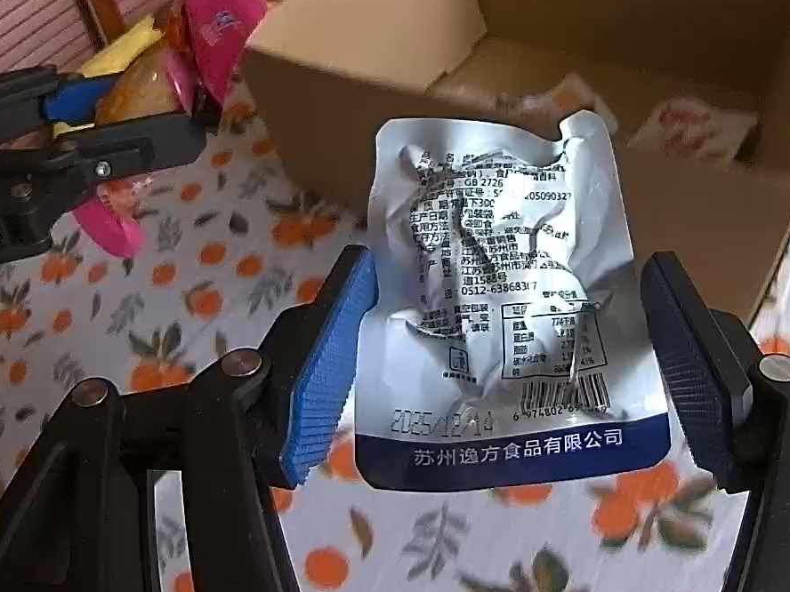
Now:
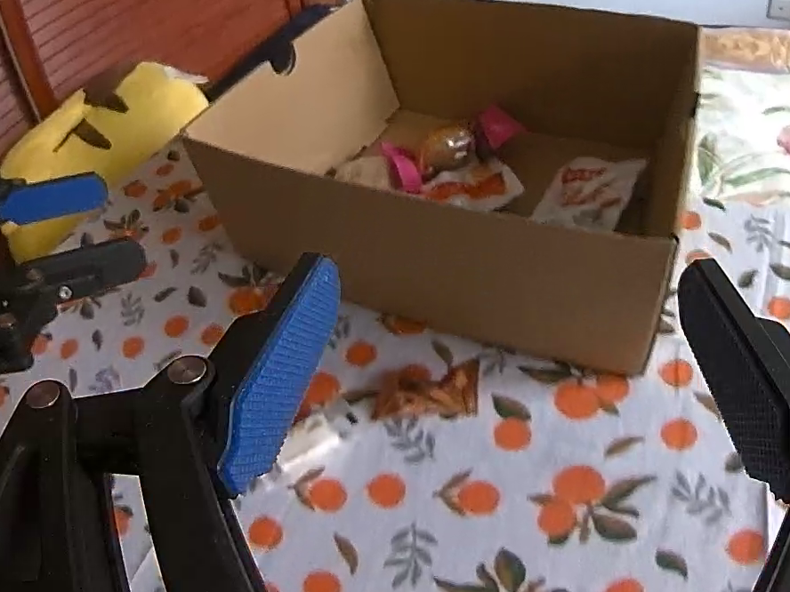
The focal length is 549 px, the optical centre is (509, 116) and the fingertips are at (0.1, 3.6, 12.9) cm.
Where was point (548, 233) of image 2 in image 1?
[654, 160]
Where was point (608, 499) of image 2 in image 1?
[681, 498]
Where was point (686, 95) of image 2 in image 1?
out of view
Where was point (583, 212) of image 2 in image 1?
[686, 158]
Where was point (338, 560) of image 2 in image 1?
[350, 538]
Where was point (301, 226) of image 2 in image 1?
[361, 147]
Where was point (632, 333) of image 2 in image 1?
[738, 298]
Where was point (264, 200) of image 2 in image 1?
[321, 114]
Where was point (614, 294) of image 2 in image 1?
[729, 241]
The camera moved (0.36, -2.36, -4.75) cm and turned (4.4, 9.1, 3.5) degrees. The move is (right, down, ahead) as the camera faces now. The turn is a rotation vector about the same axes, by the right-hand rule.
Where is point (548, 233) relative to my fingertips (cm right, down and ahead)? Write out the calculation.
In image 1: (654, 160)
Lens distortion: small
With the camera's turn undone = (654, 160) rotated by (-4.4, -9.1, -3.5) degrees = (568, 195)
Parallax in y = 195 - 233 = -38 px
Pixels from centre = 195 - 116 = 79 px
Depth = (focal length * move down - pixels from centre * move ahead) / parallax = (549 * (-2.36) - 79 * (-4.75)) / (-38) = (-1295.64 - (-375.25)) / (-38) = -920.39 / (-38) = 24.2 cm
Right of the camera = (x - centre x) * depth / focal length = (548 - 509) * 24.2 / 549 = 1.7 cm
Down from the camera = (y - centre y) * depth / focal length = (233 - 116) * 24.2 / 549 = 5.2 cm
From the fingertips = (right, down, depth) - fingertips = (1.7, 5.2, 24.2) - (0.1, 3.6, 12.9) = (1.6, 1.6, 11.3) cm
Would the fingertips close on that exact spot? no
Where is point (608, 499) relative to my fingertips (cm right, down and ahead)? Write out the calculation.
In image 1: (681, 498)
Lens distortion: too large to triangulate
Estimated depth ~ 22.7 cm
Right of the camera ~ 5.1 cm
Down from the camera ~ 19.6 cm
From the fingertips = (right, down, depth) - fingertips = (5.1, 19.6, 22.7) - (0.1, 3.6, 12.9) = (5.0, 16.0, 9.8) cm
Would the fingertips close on that exact spot? no
